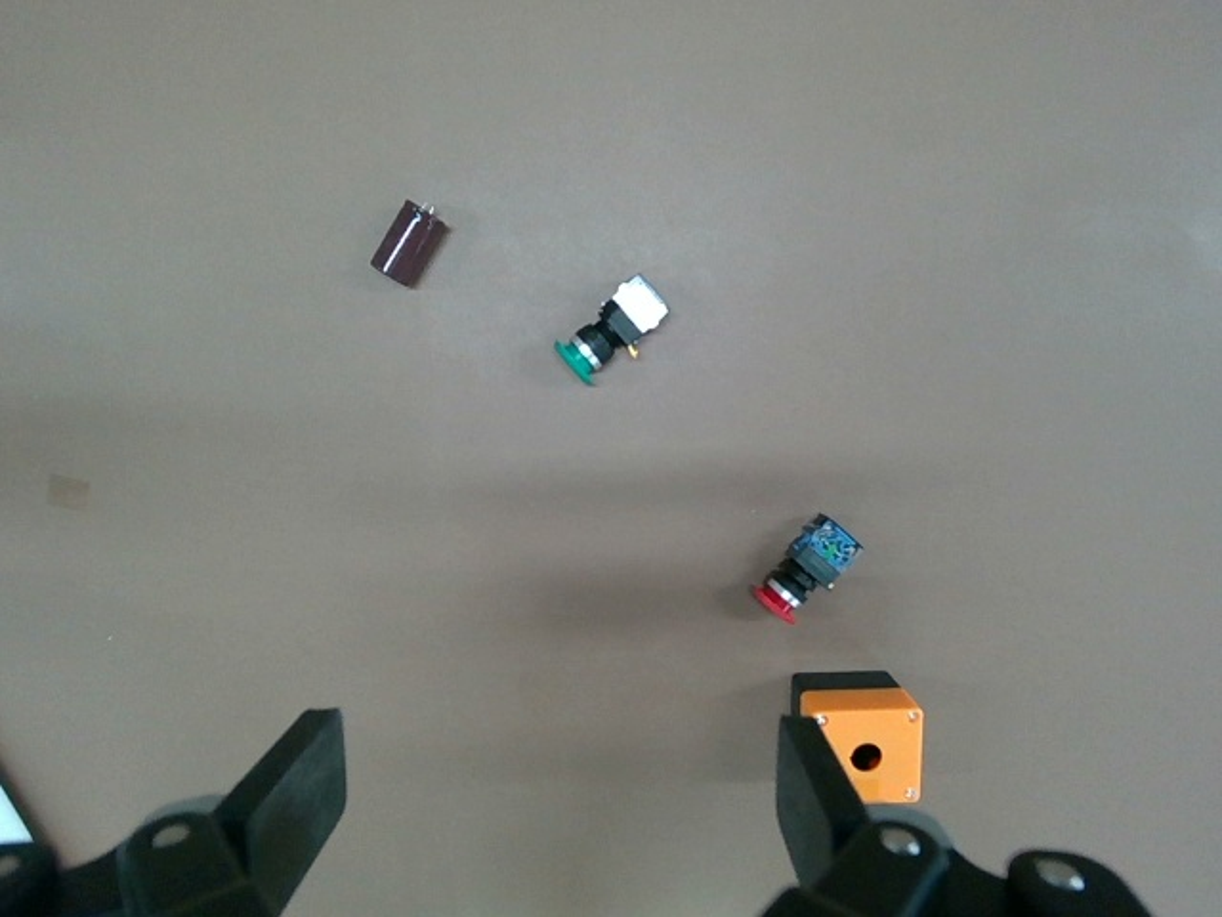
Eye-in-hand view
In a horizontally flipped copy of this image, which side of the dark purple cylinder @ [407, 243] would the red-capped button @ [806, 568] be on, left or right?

Left

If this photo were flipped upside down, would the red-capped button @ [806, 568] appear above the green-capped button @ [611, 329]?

Yes

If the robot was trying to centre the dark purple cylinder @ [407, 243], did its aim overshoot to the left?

No

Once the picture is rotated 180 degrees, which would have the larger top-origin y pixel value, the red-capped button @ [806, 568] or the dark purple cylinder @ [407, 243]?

The dark purple cylinder

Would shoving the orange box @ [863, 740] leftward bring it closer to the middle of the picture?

Yes

